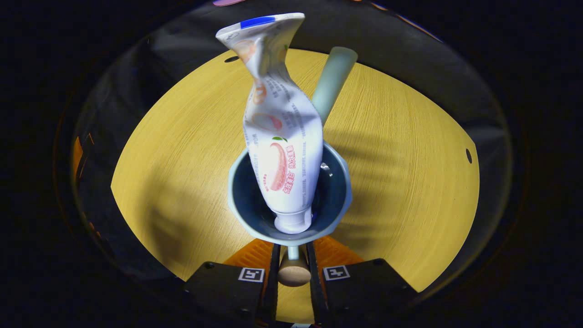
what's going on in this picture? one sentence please a crumpled white tube with pink fruit pictures is standing in a dark blue-green pot or bowl on a yellow wood-grain table, with black gripper fingers in front of it.
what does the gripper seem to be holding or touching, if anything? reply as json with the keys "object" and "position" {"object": "short piece with a round wooden-looking end", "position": "between the two fingers"}
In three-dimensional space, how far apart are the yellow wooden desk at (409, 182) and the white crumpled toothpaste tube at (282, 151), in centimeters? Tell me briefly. About 25.4 cm, straight-line.
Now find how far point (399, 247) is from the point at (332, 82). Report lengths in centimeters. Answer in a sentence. That's roughly 28.2 cm.
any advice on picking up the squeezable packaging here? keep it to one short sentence grip the tube gently so you don't squeeze out whatever's left inside.
